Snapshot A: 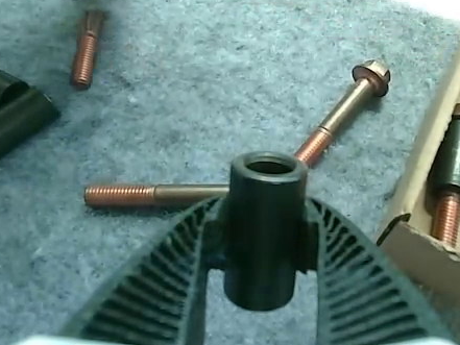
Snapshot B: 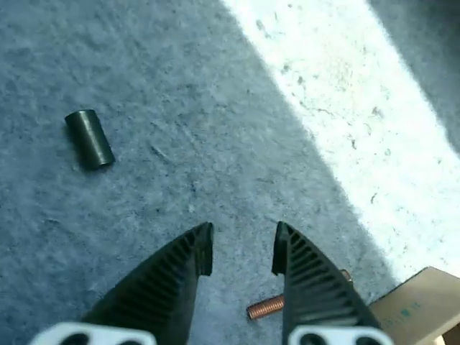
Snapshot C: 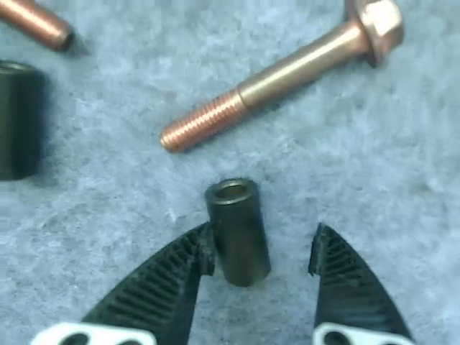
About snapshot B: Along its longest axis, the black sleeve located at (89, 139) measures 3.5 cm.
